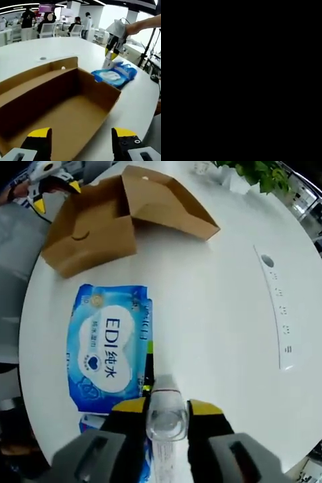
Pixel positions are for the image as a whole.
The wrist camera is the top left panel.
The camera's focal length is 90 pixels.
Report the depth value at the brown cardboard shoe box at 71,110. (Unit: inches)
Approximately 10.2 inches

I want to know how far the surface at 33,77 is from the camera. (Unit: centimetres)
Approximately 32.5 centimetres

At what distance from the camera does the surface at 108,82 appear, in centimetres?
Approximately 34.1 centimetres

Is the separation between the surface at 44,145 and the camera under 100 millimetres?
Yes

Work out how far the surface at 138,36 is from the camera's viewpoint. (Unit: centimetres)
Approximately 357.6 centimetres

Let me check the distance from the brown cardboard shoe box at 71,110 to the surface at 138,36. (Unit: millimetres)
Approximately 4949 millimetres

